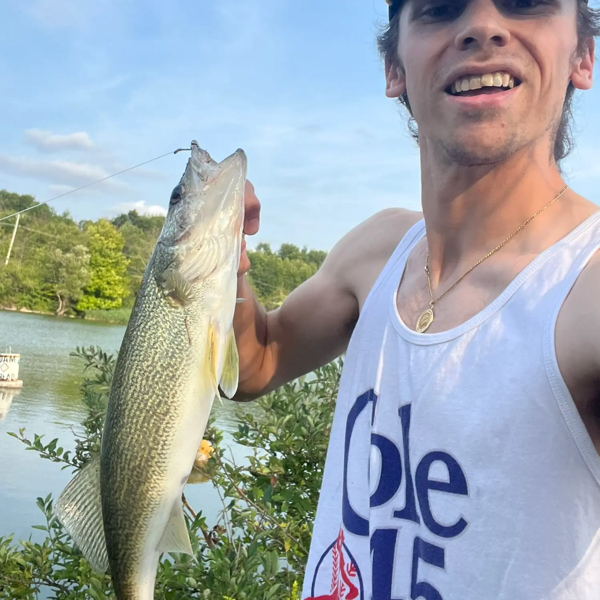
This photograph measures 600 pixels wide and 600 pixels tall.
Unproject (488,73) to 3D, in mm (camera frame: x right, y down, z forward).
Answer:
(473, -569, 1464)

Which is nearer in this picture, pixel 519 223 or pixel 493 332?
pixel 493 332

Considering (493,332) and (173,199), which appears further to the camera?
(173,199)

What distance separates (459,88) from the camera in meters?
1.50

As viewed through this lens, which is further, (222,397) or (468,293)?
(222,397)

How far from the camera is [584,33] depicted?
165cm

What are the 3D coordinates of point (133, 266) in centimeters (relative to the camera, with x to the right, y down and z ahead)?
(-137, -28, 483)

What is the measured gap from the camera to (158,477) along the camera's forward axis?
1.76 m

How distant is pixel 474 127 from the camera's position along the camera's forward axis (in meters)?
1.46

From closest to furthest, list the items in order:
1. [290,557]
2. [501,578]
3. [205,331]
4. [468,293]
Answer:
[501,578], [468,293], [205,331], [290,557]

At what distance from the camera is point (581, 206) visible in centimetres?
146

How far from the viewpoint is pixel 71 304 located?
31766mm

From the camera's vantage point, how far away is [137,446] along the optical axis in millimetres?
1771

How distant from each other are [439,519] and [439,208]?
858mm

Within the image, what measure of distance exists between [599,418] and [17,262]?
107 feet

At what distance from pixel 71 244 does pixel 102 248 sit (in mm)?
1665

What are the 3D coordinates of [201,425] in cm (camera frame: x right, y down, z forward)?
(-30, 38, 177)

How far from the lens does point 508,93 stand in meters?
1.45

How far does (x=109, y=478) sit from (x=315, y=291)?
3.01 feet

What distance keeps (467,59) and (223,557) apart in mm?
2295

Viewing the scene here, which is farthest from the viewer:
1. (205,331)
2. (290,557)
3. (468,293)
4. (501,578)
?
(290,557)

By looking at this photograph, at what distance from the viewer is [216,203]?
6.37 feet

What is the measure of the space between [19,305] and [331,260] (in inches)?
1216
